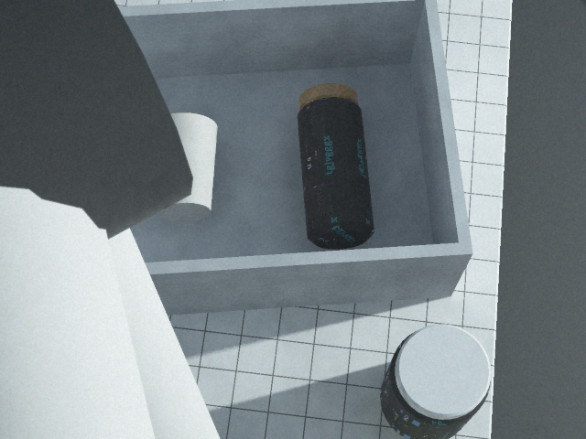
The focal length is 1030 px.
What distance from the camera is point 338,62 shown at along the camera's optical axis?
104.7 cm

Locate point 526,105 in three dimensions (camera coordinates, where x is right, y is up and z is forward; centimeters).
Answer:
(44.9, 22.0, 199.3)

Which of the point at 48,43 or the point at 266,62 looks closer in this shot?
the point at 48,43

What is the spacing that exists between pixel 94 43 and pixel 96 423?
9.2 centimetres

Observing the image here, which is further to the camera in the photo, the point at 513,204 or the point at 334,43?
the point at 513,204

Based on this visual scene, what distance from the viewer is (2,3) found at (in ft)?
0.81

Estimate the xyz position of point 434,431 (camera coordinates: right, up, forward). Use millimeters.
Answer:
(117, -175, 856)

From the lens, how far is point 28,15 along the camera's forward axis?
248 mm

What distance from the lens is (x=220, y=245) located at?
0.98m

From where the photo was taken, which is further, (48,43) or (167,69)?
(167,69)

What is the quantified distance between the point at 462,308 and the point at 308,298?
0.15 metres

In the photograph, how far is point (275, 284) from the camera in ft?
2.95

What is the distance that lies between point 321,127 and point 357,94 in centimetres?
9.9

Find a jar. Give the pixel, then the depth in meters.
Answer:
[334,167], 0.948 meters

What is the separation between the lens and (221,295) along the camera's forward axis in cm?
91.9

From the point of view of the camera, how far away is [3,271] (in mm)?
246

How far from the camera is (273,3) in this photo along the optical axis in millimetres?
948

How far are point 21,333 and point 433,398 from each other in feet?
2.01
